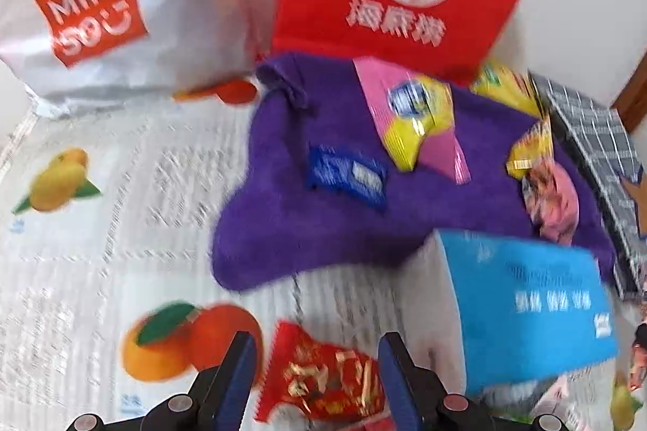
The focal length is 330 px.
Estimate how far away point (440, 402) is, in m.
0.07
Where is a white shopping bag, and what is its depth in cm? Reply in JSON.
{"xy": [122, 25], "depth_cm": 17.6}
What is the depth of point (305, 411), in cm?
15.0
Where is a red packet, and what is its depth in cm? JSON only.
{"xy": [330, 381], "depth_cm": 15.5}
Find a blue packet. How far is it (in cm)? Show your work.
Pixel: (336, 170)
Edges: (309, 163), (384, 187)
Apparent span = √((384 - 309)² + (187 - 163)²) = 79 px
True span ≈ 5.6 cm
Depth = focal length × true span / apparent span = 330 × 5.6 / 79 = 23.4 cm
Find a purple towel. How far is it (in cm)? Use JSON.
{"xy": [276, 228], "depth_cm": 17.5}
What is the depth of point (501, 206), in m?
0.27
